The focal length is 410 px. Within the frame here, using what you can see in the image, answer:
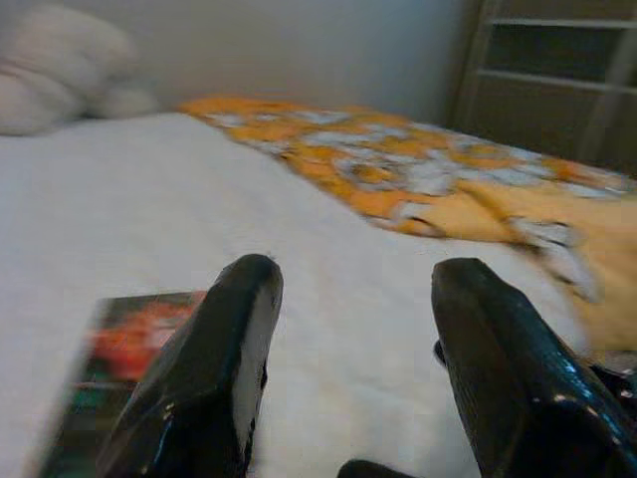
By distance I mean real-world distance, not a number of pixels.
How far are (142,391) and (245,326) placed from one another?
0.018 m

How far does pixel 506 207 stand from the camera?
63.2 cm

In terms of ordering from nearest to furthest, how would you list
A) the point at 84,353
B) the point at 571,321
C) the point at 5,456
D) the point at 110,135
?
the point at 5,456 → the point at 84,353 → the point at 571,321 → the point at 110,135

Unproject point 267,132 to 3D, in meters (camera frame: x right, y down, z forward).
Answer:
(-0.136, -0.270, 1.001)

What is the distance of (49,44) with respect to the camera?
0.899 m

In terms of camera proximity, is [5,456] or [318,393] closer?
[5,456]

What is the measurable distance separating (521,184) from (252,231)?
1.921 ft

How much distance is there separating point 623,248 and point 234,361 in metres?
0.738

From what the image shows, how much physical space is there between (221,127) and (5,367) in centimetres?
79.7

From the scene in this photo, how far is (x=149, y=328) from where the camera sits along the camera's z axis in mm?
370

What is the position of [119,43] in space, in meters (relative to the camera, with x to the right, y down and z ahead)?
(-0.506, -0.496, 0.996)

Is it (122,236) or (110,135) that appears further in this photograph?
(110,135)

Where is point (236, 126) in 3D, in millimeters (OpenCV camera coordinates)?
(-220, -294, 1034)

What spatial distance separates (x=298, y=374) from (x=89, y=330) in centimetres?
19.5

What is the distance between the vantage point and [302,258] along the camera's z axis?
0.522 metres

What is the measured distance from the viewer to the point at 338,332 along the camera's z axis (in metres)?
0.414

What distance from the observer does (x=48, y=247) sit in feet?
1.602

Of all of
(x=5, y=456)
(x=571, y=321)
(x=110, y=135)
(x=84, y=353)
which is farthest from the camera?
(x=110, y=135)

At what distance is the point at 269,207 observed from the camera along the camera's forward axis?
2.130 ft

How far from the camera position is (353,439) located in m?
0.333

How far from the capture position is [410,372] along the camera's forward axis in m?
0.395

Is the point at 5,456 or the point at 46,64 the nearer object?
the point at 5,456

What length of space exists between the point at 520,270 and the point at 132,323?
49.2cm
